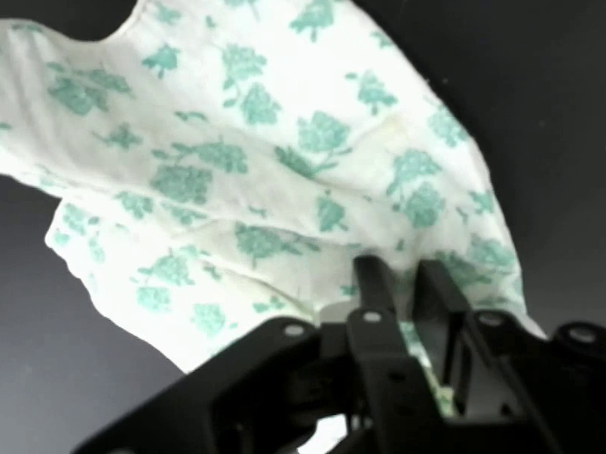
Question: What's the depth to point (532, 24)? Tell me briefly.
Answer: It's roughly 5.5 inches from the lens.

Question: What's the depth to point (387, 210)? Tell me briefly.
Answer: It's roughly 6.4 inches from the lens.

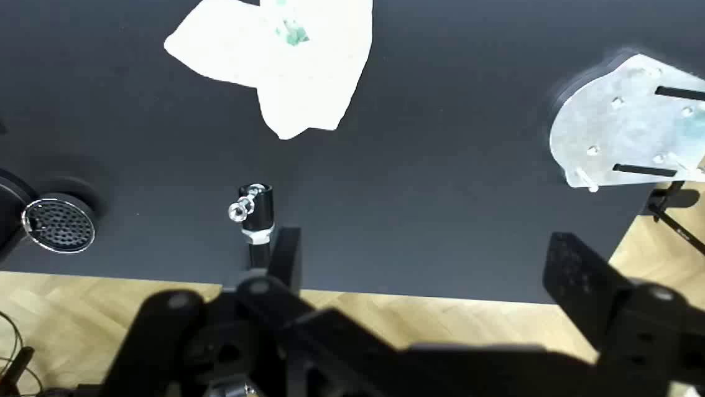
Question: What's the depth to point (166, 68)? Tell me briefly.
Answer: It's roughly 21.0 inches from the lens.

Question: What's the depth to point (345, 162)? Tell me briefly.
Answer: It's roughly 24.6 inches from the lens.

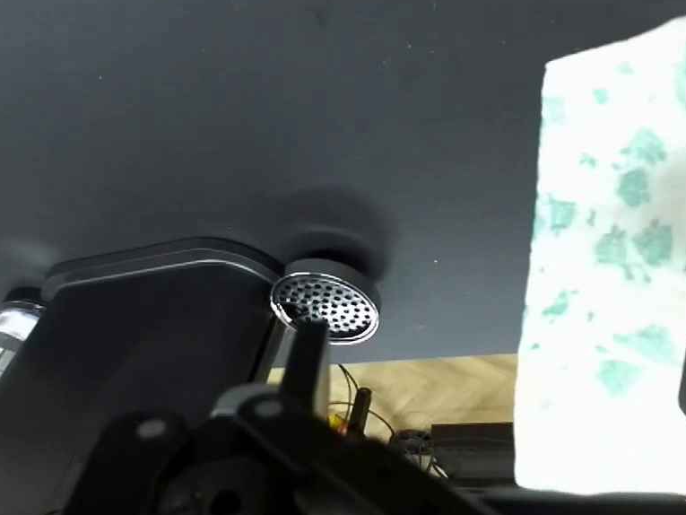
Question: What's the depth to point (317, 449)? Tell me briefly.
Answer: It's roughly 3.9 inches from the lens.

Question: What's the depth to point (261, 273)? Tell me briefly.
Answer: It's roughly 21.9 inches from the lens.

